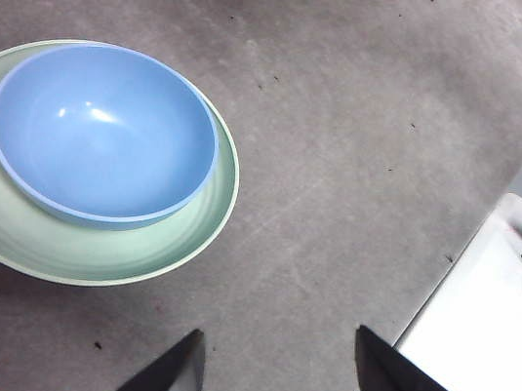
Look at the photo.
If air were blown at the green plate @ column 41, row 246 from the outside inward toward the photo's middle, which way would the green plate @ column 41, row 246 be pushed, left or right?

right

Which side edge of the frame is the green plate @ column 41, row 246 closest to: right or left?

left

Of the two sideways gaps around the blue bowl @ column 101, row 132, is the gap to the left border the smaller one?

yes

